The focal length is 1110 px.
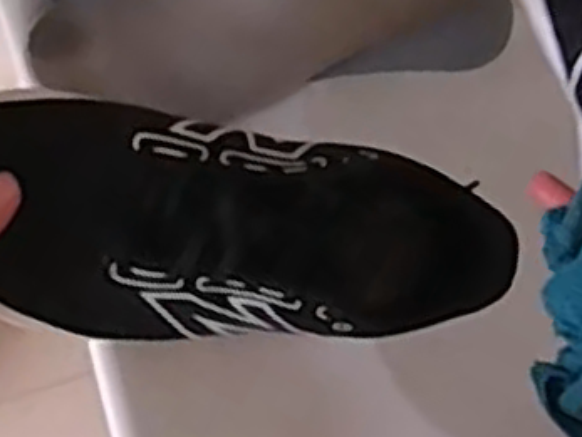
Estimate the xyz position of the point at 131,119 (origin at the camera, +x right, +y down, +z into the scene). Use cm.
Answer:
(-6.6, -4.1, 46.6)

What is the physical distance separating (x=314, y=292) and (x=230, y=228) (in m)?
0.057

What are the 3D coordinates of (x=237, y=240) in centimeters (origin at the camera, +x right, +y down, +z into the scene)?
(-2.2, 0.9, 45.7)

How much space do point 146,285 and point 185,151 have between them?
0.196 ft

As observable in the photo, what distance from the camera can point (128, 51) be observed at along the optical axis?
60.1cm

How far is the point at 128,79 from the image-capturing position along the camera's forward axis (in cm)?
60.3

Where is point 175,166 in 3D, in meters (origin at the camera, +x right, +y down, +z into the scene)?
(-0.048, -0.022, 0.468)

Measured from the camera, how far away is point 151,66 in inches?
23.83

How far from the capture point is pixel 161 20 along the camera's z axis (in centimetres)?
60.4

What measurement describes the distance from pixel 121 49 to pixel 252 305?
18.8 centimetres

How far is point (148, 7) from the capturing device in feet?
1.978

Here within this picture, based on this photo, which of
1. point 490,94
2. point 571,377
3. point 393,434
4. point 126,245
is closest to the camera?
point 571,377

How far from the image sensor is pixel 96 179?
1.532ft

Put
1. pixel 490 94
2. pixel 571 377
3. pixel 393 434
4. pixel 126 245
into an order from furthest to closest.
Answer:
pixel 490 94 → pixel 393 434 → pixel 126 245 → pixel 571 377

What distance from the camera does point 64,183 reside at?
18.33 inches

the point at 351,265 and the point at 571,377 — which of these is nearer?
the point at 571,377

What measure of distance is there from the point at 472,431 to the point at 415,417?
29 millimetres

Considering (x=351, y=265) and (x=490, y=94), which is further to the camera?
(x=490, y=94)

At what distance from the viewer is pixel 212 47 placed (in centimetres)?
61.1

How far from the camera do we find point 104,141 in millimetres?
466

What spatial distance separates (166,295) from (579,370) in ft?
0.593

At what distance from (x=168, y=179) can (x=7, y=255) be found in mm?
73

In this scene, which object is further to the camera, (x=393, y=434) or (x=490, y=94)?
(x=490, y=94)
